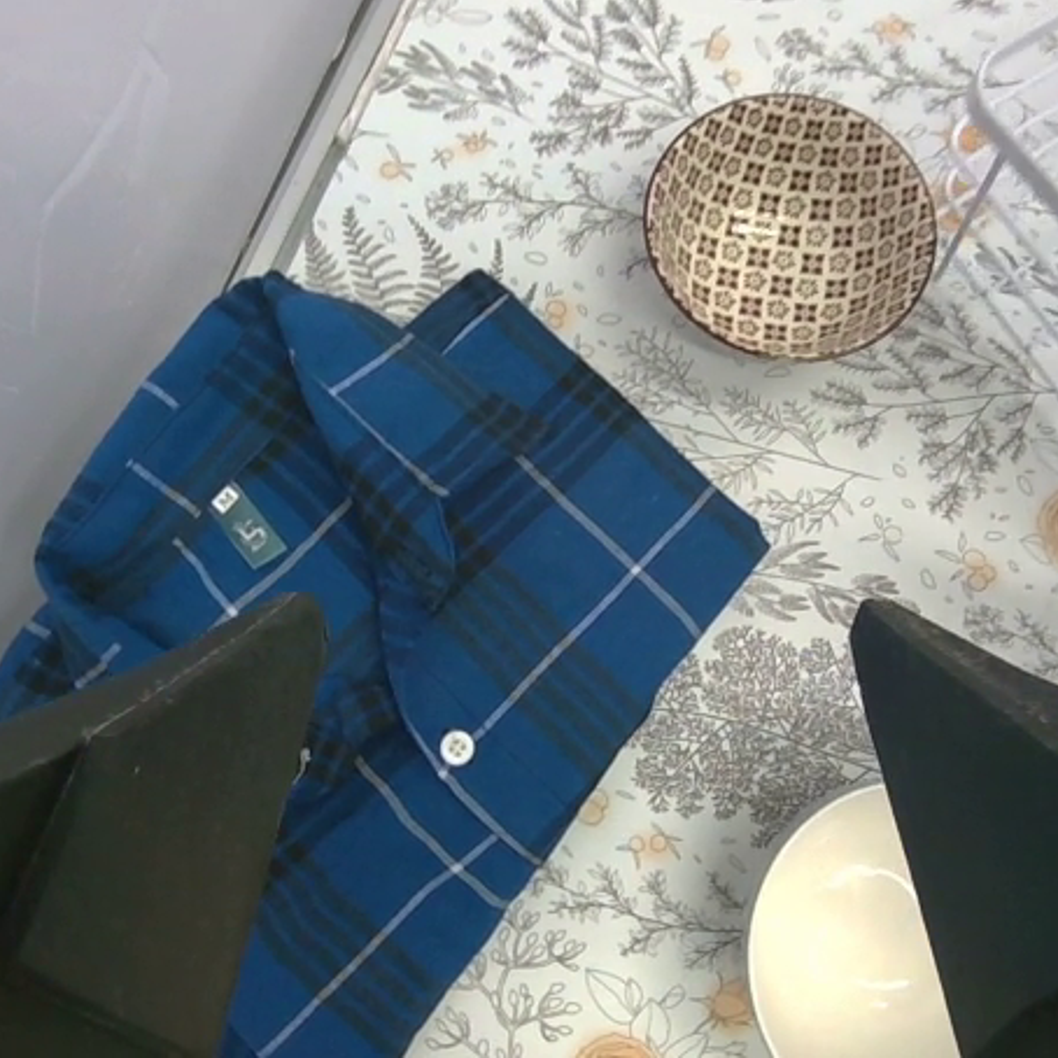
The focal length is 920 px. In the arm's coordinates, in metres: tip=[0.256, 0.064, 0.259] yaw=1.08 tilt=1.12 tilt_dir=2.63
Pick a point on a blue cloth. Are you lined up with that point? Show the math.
Blue cloth: at (511, 555)
Where the gripper would land if lowered vertically: (569, 685)
Gap right in the image ≈ -0.024 m
Gap up in the image ≈ 0.051 m
Image right, in the arm's axes = (cos(yaw), sin(yaw)) = (cos(1.08), sin(1.08)) = (0.471, 0.882)
Image up, in the arm's axes = (-sin(yaw), cos(yaw)) = (-0.882, 0.471)
Move = gap right × image right + gap up × image up = -0.024 × (0.471, 0.882) + 0.051 × (-0.882, 0.471) = (-0.056, 0.003) m
New position = tip + move = (0.256, 0.064) + (-0.056, 0.003) = (0.200, 0.067) m
Distance to move = √((-0.056)² + 0.003²) = 0.056 m
Lined up (within 0.02 m)? 0.056 ≥ 0.02, so no
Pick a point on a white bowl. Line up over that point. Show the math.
White bowl: at (842, 977)
Where the gripper would land if lowered vertically: (569, 685)
Gap right in the image ≈ 0.111 m
Gap up in the image ≈ -0.112 m
Image right, in the arm's axes = (cos(yaw), sin(yaw)) = (cos(1.08), sin(1.08)) = (0.471, 0.882)
Image up, in the arm's axes = (-sin(yaw), cos(yaw)) = (-0.882, 0.471)
Move = gap right × image right + gap up × image up = 0.111 × (0.471, 0.882) + (-0.112) × (-0.882, 0.471) = (0.151, 0.045) m
New position = tip + move = (0.256, 0.064) + (0.151, 0.045) = (0.407, 0.109) m
Distance to move = √(0.151² + 0.045²) = 0.158 m
Lined up already (within 0.02 m)? 0.158 ≥ 0.02, so no
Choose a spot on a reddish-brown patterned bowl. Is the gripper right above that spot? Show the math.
Reddish-brown patterned bowl: at (791, 236)
Where the gripper would land if lowered vertically: (569, 685)
Gap right in the image ≈ 0.098 m
Gap up in the image ≈ 0.202 m
Image right, in the arm's axes = (cos(yaw), sin(yaw)) = (cos(1.08), sin(1.08)) = (0.471, 0.882)
Image up, in the arm's axes = (-sin(yaw), cos(yaw)) = (-0.882, 0.471)
Move = gap right × image right + gap up × image up = 0.098 × (0.471, 0.882) + 0.202 × (-0.882, 0.471) = (-0.132, 0.182) m
New position = tip + move = (0.256, 0.064) + (-0.132, 0.182) = (0.124, 0.246) m
Distance to move = √((-0.132)² + 0.182²) = 0.225 m
Lined up (within 0.02 m)? 0.225 ≥ 0.02, so no
